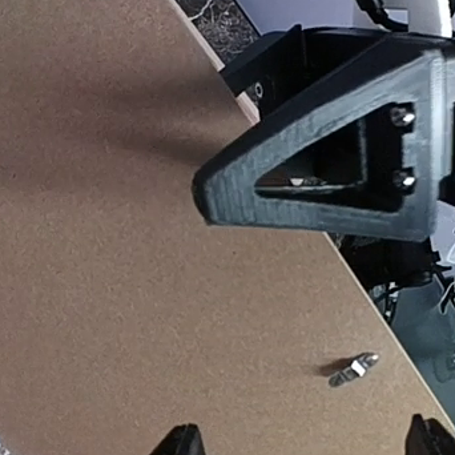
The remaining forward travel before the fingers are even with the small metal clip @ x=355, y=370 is 86 mm.
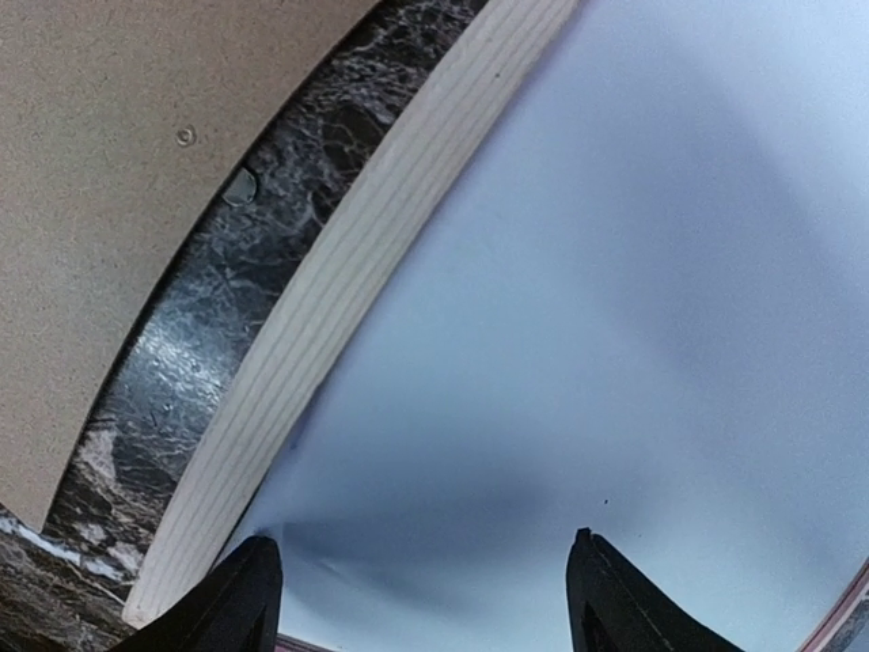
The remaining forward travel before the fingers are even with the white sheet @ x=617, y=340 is 31 mm.
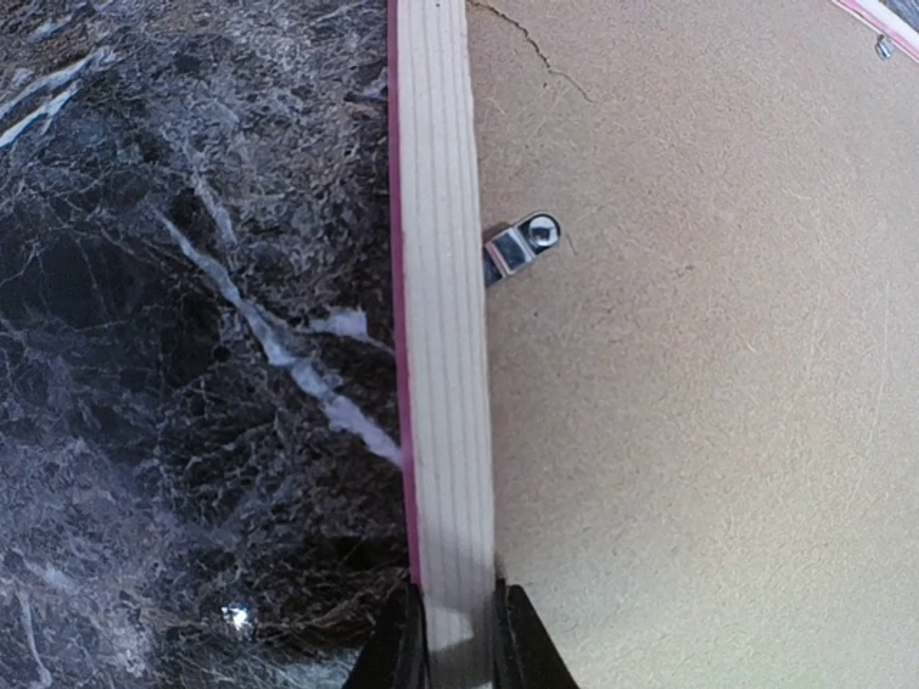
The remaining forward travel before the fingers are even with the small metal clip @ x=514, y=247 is 33 mm.
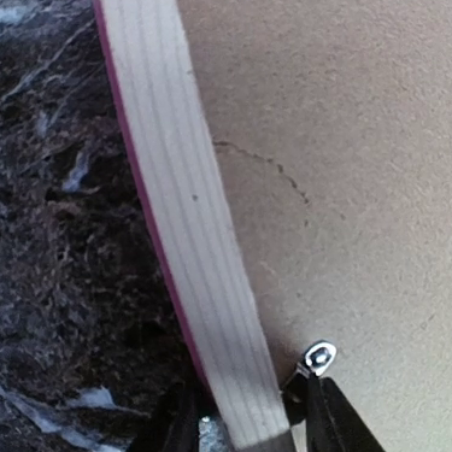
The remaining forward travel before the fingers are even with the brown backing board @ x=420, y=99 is 45 mm.
